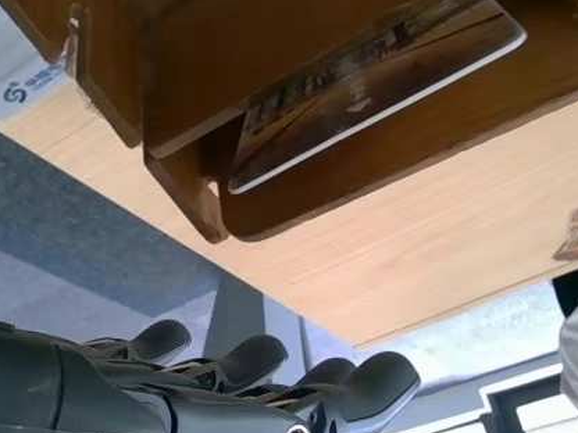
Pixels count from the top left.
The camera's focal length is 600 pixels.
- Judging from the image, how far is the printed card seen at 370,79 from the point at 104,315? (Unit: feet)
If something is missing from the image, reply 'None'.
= 7.0
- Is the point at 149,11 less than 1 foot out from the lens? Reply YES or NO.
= YES
